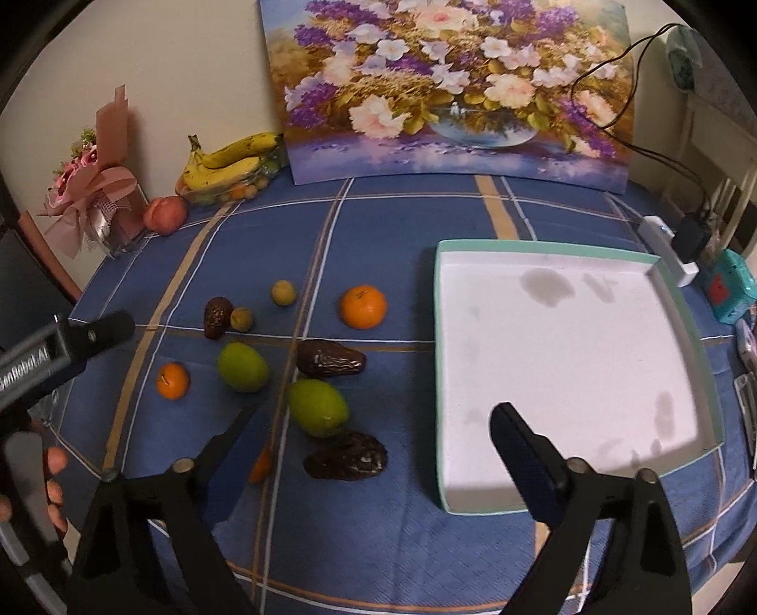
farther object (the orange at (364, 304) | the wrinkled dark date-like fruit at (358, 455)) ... The orange
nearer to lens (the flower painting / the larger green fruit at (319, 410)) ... The larger green fruit
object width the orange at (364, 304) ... 4 centimetres
